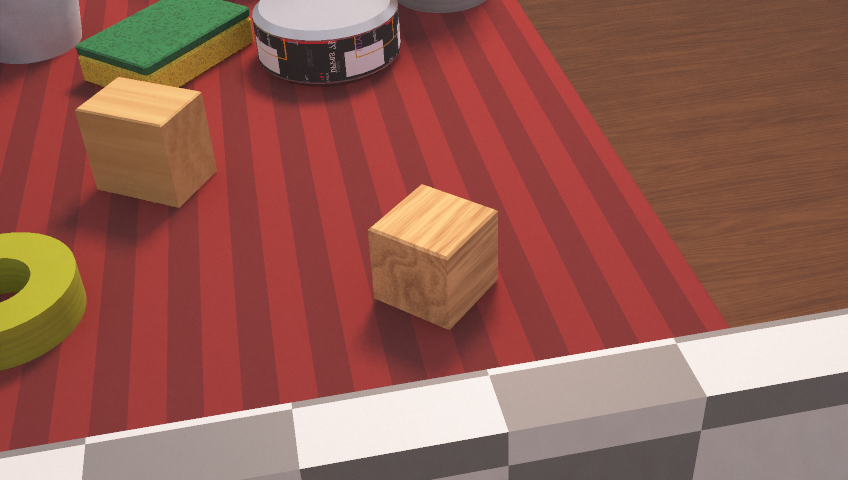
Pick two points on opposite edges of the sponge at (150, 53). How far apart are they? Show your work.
Physical size ~ 10.0 cm
Endpoints: (94, 83), (242, 5)
Size in pixels = sqrt((242 - 94)**2 + (83 - 5)**2) = 167 px
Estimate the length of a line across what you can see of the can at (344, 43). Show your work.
Physical size ~ 8.2 cm
Endpoints: (256, 43), (399, 43)
Size in pixels = 399 - 256 = 143 px
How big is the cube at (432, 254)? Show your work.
Physical size ~ 5.2 cm
Endpoints: (412, 313), (453, 195)
Size in pixels = sqrt((453 - 412)**2 + (313 - 195)**2) = 125 px
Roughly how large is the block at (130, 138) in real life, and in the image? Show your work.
Physical size ~ 6.4 cm
Endpoints: (80, 129), (213, 154)
Size in pixels = sqrt((213 - 80)**2 + (154 - 129)**2) = 135 px
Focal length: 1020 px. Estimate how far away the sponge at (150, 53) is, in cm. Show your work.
Depth = focal length * physical size / size in pixels = 1020 * 10.0 / 167 = 61.1 cm
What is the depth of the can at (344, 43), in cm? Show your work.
Depth = focal length * physical size / size in pixels = 1020 * 8.2 / 143 = 58.5 cm
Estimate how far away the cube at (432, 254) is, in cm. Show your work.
Depth = focal length * physical size / size in pixels = 1020 * 5.2 / 125 = 42.4 cm
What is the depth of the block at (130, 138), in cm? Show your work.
Depth = focal length * physical size / size in pixels = 1020 * 6.4 / 135 = 48.4 cm
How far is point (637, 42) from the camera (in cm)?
204.4
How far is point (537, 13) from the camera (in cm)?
217.1
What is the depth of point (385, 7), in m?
0.584
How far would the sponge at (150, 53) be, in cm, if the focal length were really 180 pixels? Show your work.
Depth = focal length * physical size / size in pixels = 180 * 10.0 / 167 = 10.8 cm
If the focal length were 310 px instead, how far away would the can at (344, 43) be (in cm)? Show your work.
Depth = focal length * physical size / size in pixels = 310 * 8.2 / 143 = 17.8 cm
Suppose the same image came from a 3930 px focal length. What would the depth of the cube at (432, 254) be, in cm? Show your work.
Depth = focal length * physical size / size in pixels = 3930 * 5.2 / 125 = 163.5 cm
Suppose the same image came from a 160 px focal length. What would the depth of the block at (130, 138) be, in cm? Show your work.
Depth = focal length * physical size / size in pixels = 160 * 6.4 / 135 = 7.6 cm
